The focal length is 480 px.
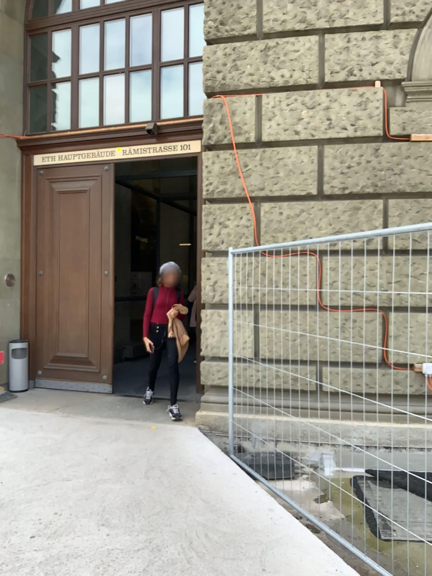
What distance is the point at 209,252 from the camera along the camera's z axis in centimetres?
463

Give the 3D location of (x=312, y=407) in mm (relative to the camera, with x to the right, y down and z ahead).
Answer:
(878, 1108, 4426)

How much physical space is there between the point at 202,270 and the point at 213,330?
0.59 m

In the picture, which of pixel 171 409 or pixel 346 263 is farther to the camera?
pixel 171 409

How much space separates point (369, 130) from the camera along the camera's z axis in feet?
14.3

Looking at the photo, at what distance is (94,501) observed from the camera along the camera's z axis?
10.4ft

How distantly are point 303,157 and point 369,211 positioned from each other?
77cm

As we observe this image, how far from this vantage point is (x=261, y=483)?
3.47 metres

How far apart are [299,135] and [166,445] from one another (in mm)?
3021

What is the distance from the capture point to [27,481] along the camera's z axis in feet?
11.2

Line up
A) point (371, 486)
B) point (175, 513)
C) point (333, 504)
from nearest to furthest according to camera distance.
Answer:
point (175, 513), point (333, 504), point (371, 486)

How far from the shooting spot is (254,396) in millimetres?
4539

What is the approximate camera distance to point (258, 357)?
4.55 m

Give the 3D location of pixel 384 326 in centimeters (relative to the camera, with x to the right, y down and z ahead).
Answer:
(150, 36, 431)

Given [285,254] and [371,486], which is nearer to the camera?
[371,486]

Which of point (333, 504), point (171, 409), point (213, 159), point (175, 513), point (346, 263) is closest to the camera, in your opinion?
point (175, 513)

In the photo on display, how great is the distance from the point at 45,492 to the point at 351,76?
14.0 feet

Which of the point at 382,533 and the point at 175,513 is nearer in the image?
the point at 175,513

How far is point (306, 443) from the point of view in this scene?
14.4 feet

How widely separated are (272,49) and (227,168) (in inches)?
46.2

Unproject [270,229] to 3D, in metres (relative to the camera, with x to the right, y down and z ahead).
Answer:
(0.50, -0.53, 4.51)

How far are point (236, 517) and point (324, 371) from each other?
5.90 feet

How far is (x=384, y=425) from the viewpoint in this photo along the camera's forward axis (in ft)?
14.1
